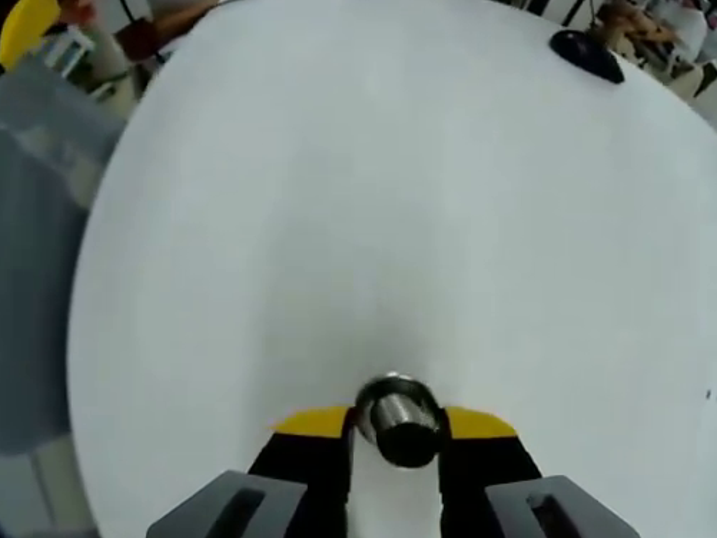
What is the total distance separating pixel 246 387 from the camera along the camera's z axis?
14.5 centimetres

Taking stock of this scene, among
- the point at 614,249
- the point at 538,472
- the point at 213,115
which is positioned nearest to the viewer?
the point at 538,472

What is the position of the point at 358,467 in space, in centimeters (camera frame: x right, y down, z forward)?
(-0.2, 10.3, 13.4)

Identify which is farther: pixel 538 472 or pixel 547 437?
pixel 547 437

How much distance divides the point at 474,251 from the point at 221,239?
0.480 ft

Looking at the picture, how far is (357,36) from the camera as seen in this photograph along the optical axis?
21.3cm

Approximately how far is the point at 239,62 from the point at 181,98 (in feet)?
0.20

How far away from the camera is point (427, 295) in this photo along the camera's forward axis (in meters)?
0.16

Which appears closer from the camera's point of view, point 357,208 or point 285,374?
point 285,374

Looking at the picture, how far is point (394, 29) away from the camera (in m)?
0.22

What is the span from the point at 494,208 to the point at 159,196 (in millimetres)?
222

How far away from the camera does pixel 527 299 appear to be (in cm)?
15.4

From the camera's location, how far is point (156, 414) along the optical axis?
14.0cm

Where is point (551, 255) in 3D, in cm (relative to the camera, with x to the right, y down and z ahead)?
(11.9, -0.9, 16.1)

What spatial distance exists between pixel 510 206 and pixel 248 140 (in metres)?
0.18

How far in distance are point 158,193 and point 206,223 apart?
55 mm

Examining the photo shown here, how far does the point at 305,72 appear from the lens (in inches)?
7.86

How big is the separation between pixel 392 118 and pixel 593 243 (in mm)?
163

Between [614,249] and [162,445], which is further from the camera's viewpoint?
[614,249]

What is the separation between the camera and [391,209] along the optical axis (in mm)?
168

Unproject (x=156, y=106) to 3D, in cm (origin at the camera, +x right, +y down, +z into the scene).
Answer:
(-18.5, -14.5, 19.9)

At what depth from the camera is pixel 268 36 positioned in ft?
0.71

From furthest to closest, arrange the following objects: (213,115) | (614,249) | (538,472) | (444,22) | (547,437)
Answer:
(444,22) → (213,115) → (614,249) → (547,437) → (538,472)
